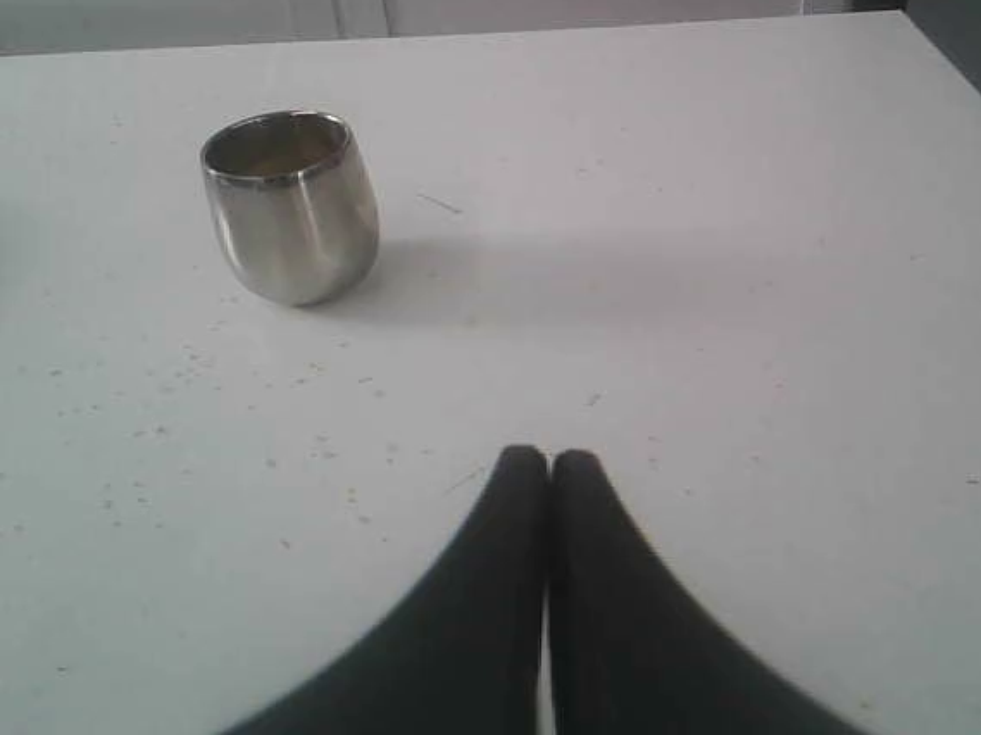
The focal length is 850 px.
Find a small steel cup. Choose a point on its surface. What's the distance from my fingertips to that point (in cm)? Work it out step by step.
Where the fingertips would meet: at (545, 509), depth ~ 12.0 cm
Small steel cup: at (288, 190), depth ~ 37.0 cm
Ahead = object depth - fingertip depth = 37.0 - 12.0 = 25.0 cm
Right of the fingertips ~ -11.3 cm
Down from the fingertips ~ -7.2 cm
Distance = sqrt(ahead**2 + right**2 + down**2) = sqrt(25.0**2 + (-11.3)**2 + (-7.2)**2) = 28.4 cm
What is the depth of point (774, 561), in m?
0.296
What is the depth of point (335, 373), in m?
0.386
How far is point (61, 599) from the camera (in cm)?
29.9
